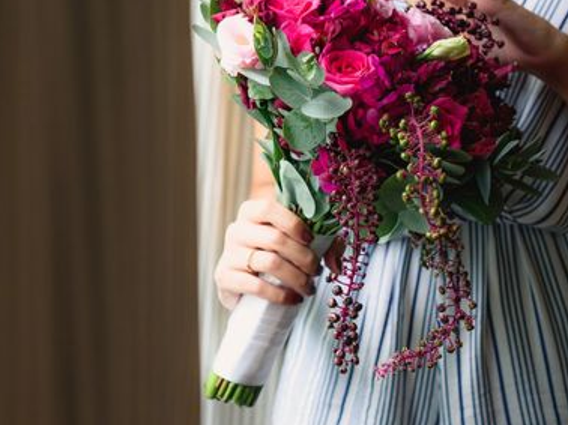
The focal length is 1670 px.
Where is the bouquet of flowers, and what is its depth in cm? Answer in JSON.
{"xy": [368, 149], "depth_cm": 135.8}
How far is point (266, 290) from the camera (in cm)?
144.0
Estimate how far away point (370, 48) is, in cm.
133.7
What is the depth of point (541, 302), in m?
1.460
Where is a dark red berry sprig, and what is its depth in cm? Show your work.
Position in the image: (433, 239)
Edges: (418, 98), (439, 359)
Size in pixels = sqrt((439 - 418)^2 + (359 - 98)^2) = 262 px
True size ≈ 20.7 cm
Distance = focal length * true size / size in pixels = 1670 * 20.7 / 262 = 131.9 cm
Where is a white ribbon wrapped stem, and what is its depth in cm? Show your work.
Position in the image: (257, 332)
Edges: (229, 380), (320, 235)
Size in pixels = sqrt((320 - 229)^2 + (380 - 235)^2) = 171 px
True size ≈ 15.0 cm
Distance = focal length * true size / size in pixels = 1670 * 15.0 / 171 = 146.5 cm
